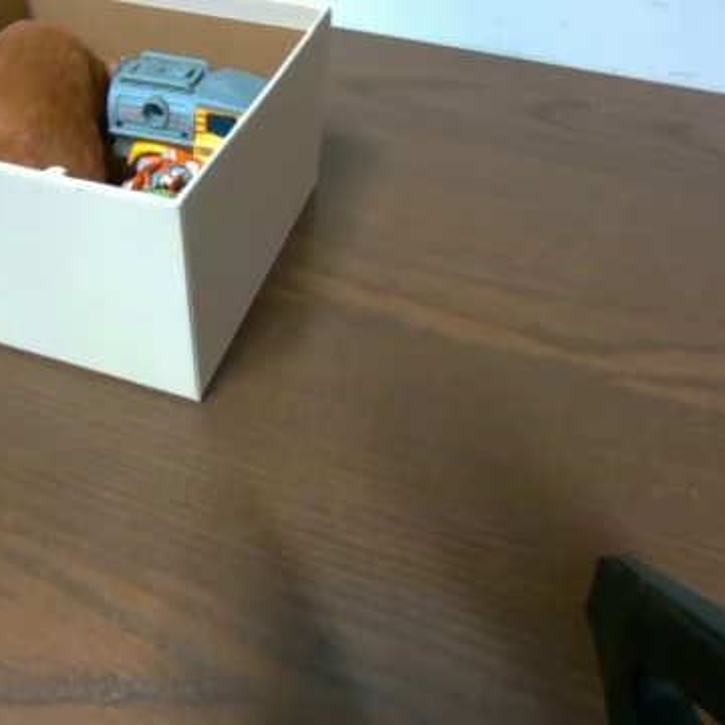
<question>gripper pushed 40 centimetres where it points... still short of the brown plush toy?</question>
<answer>No</answer>
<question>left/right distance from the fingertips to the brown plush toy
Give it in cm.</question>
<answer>left: 12.0</answer>
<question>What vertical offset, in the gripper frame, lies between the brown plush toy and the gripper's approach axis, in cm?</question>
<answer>up: 5.5</answer>
